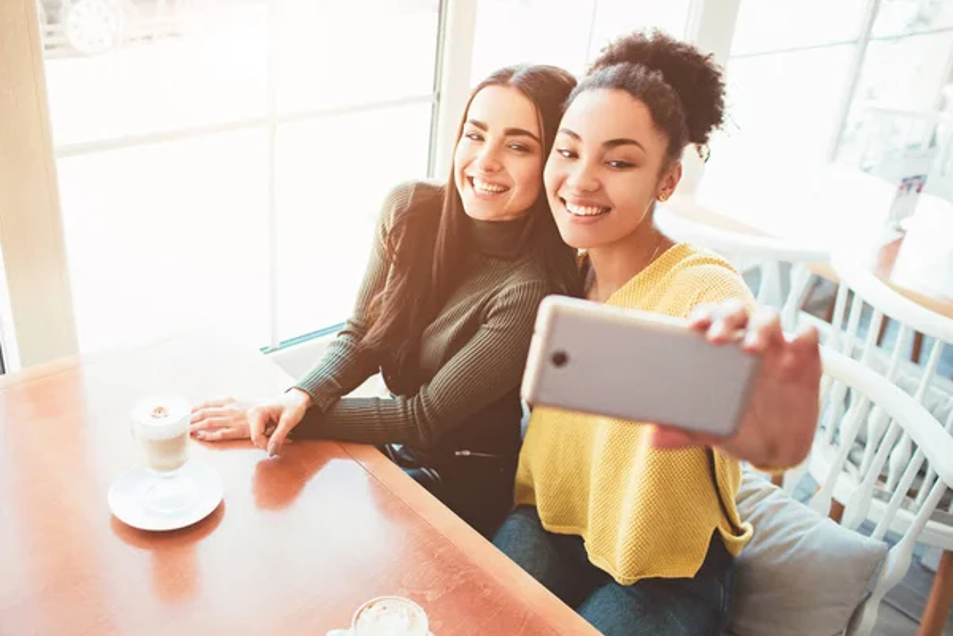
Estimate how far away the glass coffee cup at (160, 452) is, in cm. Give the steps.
Opposite edges: (161, 397), (161, 510)
True size: about 13.8 cm
Apparent size = 510 - 397 = 113 px
Focal length: about 820 px
Distance = focal length * true size / apparent size = 820 * 13.8 / 113 = 100.1 cm
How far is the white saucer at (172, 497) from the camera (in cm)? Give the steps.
Opposite edges: (107, 502), (224, 492)
True size: about 14.2 cm
Apparent size = sqrt((224 - 107)^2 + (502 - 492)^2) = 117 px
Distance = focal length * true size / apparent size = 820 * 14.2 / 117 = 99.5 cm
